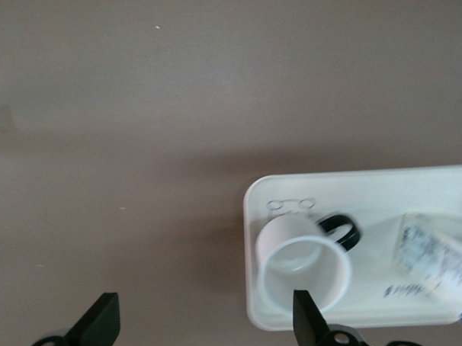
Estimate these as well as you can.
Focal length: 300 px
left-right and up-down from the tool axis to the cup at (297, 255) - 10cm to the right, 5cm down.
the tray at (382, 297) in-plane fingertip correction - 23cm to the right, 11cm down.
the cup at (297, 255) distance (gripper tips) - 25cm.
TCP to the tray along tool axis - 24cm.
